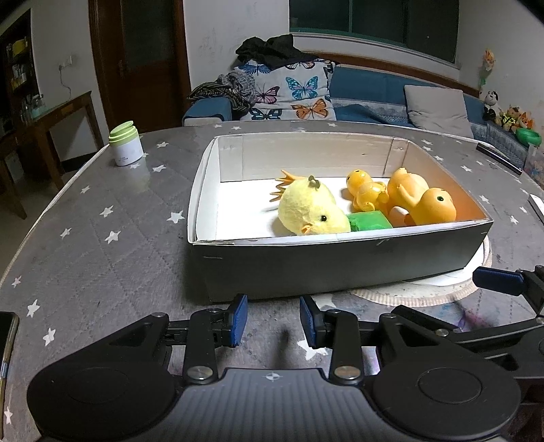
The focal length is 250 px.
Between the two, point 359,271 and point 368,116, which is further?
point 368,116

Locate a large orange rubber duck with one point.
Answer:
[422,201]

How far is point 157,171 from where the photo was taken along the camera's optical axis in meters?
0.386

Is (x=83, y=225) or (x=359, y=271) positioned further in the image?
(x=83, y=225)

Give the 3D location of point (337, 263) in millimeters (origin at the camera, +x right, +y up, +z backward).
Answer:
(46, -17, -179)

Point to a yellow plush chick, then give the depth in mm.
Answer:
[311,211], 217 mm

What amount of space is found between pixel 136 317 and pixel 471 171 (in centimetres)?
61.8

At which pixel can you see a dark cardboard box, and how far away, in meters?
(333,262), 0.178 meters

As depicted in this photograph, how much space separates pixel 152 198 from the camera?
0.327m

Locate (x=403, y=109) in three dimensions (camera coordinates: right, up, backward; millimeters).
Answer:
(1016, 1023, -1613)

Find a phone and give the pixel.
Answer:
(7, 343)

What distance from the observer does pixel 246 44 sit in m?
1.356

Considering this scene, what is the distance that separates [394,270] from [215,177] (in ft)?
0.712

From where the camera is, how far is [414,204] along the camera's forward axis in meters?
0.219

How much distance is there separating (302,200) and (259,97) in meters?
1.434

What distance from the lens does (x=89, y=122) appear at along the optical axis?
65.51 inches

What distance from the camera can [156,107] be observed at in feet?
6.111

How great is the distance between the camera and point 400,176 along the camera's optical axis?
24.7 cm

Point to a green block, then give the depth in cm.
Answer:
[371,221], 23.8 cm

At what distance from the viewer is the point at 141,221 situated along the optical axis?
0.291m

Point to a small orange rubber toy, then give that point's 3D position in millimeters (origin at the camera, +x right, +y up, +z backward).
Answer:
(366, 190), at (102, 54, -264)

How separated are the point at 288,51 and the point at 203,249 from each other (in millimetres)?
1695

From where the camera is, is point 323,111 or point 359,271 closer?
point 359,271
